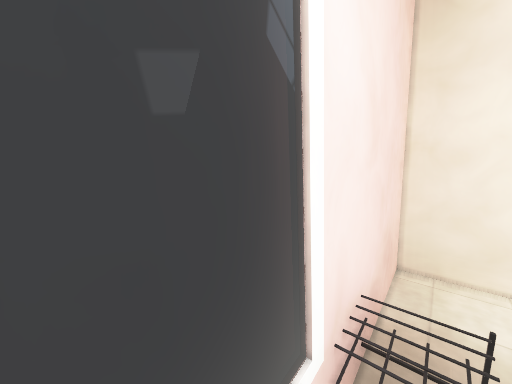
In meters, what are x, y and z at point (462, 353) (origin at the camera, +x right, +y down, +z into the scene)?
(1.185, 0.927, 1.273)

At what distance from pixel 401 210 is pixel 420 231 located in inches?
9.02

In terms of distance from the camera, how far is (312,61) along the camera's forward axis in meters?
0.51

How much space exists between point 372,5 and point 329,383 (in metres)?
1.49

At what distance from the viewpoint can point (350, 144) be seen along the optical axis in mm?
817

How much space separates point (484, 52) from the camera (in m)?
1.53

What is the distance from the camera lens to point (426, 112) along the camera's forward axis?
178.8cm

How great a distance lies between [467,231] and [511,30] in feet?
4.59

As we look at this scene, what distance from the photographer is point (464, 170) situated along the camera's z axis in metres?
1.71

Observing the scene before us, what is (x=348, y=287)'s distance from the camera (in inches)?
37.19

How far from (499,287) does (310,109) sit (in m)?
2.30

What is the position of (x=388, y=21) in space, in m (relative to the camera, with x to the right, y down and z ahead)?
(0.665, -0.856, 1.113)

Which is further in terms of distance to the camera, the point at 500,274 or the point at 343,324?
the point at 500,274

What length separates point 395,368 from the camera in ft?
3.97

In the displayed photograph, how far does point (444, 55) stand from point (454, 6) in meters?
0.31

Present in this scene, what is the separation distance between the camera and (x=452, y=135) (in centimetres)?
171.4

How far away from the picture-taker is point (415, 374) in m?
1.17

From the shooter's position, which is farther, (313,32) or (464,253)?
(464,253)

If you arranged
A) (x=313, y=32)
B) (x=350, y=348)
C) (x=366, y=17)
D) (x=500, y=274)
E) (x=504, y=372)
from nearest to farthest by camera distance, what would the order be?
(x=313, y=32)
(x=366, y=17)
(x=350, y=348)
(x=504, y=372)
(x=500, y=274)

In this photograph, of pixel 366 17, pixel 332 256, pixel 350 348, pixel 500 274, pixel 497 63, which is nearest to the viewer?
pixel 332 256

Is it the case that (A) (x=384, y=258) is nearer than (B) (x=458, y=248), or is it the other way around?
(A) (x=384, y=258)

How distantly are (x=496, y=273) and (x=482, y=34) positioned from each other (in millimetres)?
1738

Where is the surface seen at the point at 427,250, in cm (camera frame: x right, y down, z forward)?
(151.1, 51.5, 195.4)
